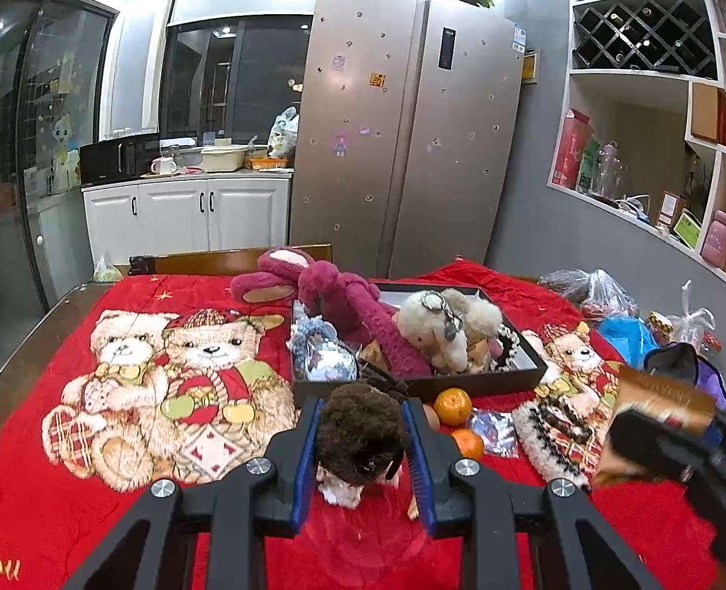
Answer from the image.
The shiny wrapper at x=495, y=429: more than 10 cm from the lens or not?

Yes.

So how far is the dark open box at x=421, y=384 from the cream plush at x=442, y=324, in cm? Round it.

In the real scene, the dark open box at x=421, y=384 and the cream plush at x=442, y=324 are separated by 7 cm, point to point.

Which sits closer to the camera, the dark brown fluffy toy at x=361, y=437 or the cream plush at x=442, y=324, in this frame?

Comparing the dark brown fluffy toy at x=361, y=437 with the cream plush at x=442, y=324, the nearer to the camera is the dark brown fluffy toy.

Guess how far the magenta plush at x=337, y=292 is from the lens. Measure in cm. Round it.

The magenta plush at x=337, y=292 lies at roughly 36 cm from the camera.

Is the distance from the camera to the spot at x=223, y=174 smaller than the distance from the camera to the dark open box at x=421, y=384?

No.

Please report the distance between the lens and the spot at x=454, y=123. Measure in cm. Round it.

The camera sees the spot at x=454, y=123 at a depth of 115 cm.

